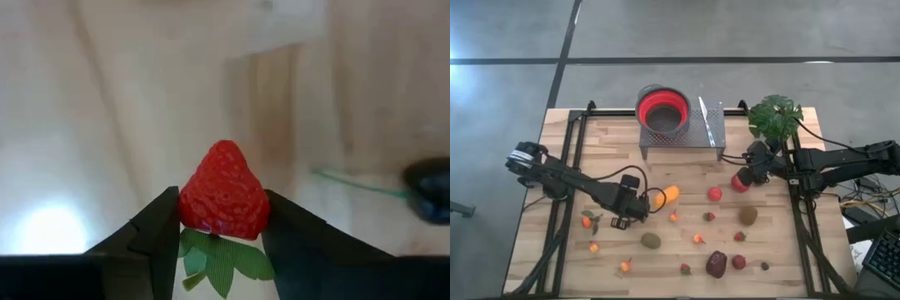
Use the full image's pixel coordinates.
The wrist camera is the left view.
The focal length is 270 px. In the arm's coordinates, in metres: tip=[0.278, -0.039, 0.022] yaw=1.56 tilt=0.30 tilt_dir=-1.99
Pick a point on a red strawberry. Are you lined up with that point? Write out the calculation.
Red strawberry: at (223, 200)
Where the gripper would land: (219, 199)
Error right in the picture ≈ 0.005 m
Error up in the picture ≈ 0.009 m
Picture right, in the arm's axes = (cos(yaw), sin(yaw)) = (cos(1.56), sin(1.56)) = (0.011, 1.000)
Picture up, in the arm's axes = (-sin(yaw), cos(yaw)) = (-1.000, 0.011)
Move = error right * picture right + error up * picture up = 0.005 * (0.011, 1.000) + 0.009 * (-1.000, 0.011) = (-0.009, 0.005) m
Target = tip + move = (0.278, -0.039) + (-0.009, 0.005) = (0.269, -0.034) m
Length of the move = sqrt((-0.009)^2 + 0.005^2) = 0.010 m
Lined up (within 0.02 m)? 0.010 < 0.02, so yes
